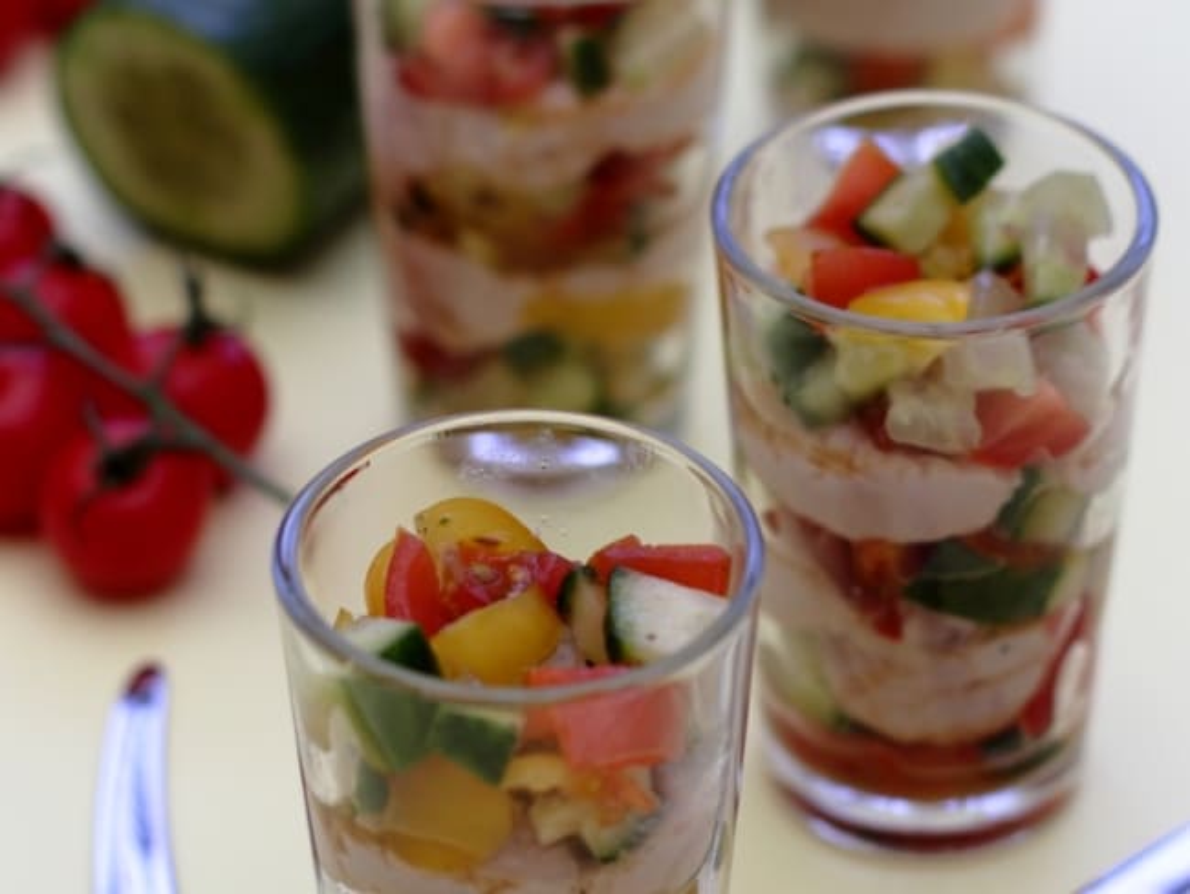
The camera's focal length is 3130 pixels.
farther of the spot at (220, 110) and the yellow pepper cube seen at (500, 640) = the spot at (220, 110)
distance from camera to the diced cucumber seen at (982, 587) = 0.416 m
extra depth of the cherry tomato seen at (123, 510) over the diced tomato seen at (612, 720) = 0.140 m
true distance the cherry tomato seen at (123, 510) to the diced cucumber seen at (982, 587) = 0.148 m
